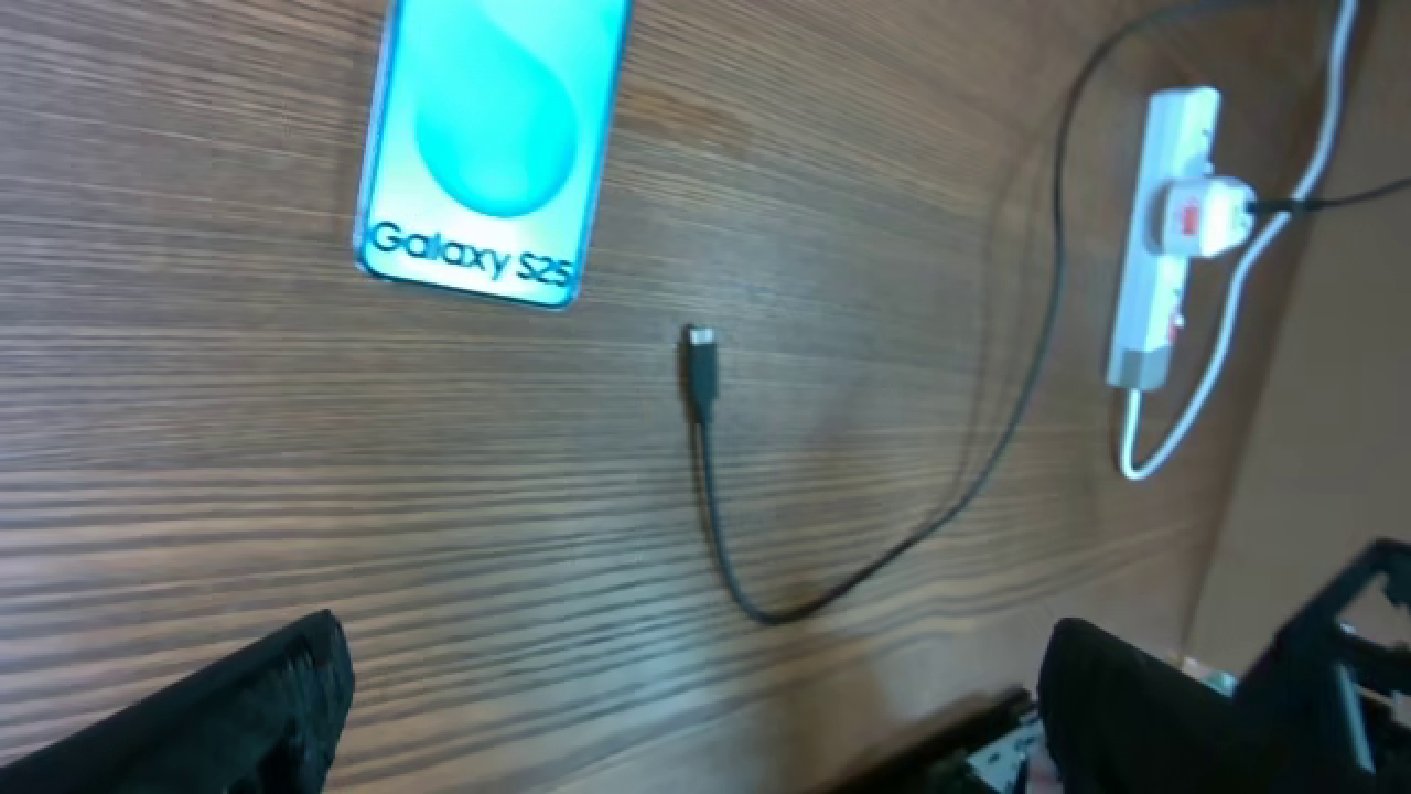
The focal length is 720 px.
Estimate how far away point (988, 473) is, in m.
0.46
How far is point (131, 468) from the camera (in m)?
0.19
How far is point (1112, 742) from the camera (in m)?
0.08
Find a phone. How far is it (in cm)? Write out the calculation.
Location: (497, 69)
Endpoints: (371, 115), (605, 157)
Size in the image = sqrt((605 - 371)^2 + (157 - 115)^2) = 238 px
True size ≈ 7.1 cm
Distance from the camera = focal length * true size / size in the image = 720 * 7.1 / 238 = 21.5 cm
